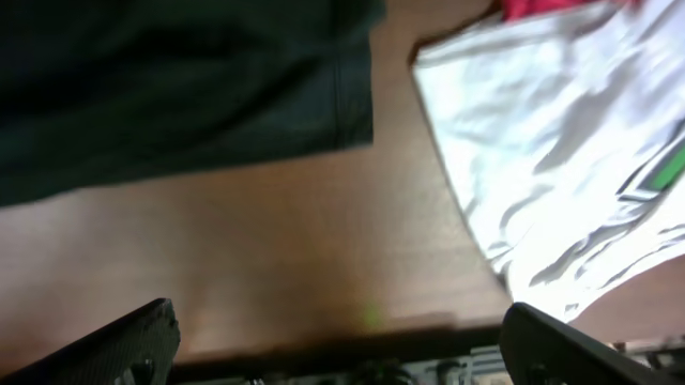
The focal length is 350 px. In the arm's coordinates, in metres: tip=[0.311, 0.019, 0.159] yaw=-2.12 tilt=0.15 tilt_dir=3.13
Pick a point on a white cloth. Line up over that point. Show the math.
White cloth: pixel (552, 90)
Spot straight below the gripper: (322, 114)
Offset right in the image ≈ 0.139 m
Offset up in the image ≈ 0.023 m
Image right, in the arm's axes = (cos(yaw), sin(yaw)) = (cos(-2.12), sin(-2.12)) = (-0.522, -0.853)
Image up, in the arm's axes = (-sin(yaw), cos(yaw)) = (0.853, -0.522)
Move = offset right × image right + offset up × image up = 0.139 × (-0.522, -0.853) + 0.023 × (0.853, -0.522) = (-0.053, -0.131) m
Goal = tip + move = (0.311, 0.019) + (-0.053, -0.131) = (0.258, -0.112) m
Length of the move = √((-0.053)² + (-0.131)²) = 0.141 m
Lined up before the move (within 0.02 m)? 0.141 ≥ 0.02, so no
